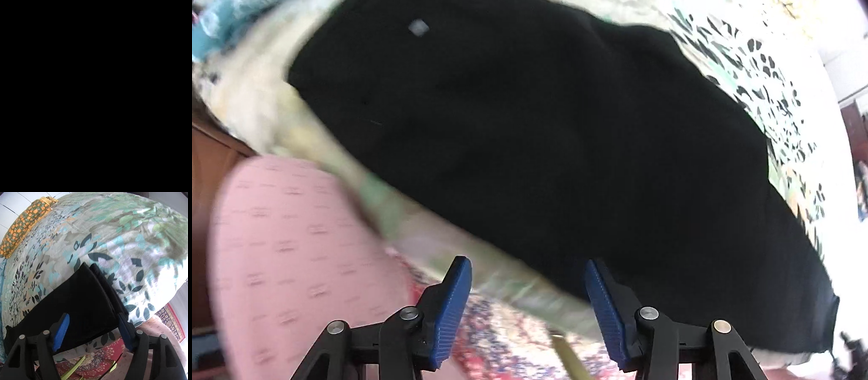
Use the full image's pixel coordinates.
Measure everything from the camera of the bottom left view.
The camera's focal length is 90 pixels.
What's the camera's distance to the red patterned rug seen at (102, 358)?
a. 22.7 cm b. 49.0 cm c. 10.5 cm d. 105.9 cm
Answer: b. 49.0 cm
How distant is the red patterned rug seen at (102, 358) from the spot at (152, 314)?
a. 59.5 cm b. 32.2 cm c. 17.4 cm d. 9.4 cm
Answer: a. 59.5 cm
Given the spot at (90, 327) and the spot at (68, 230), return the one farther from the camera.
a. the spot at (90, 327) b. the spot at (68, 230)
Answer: b. the spot at (68, 230)
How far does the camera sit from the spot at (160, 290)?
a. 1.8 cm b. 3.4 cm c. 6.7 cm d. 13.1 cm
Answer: d. 13.1 cm
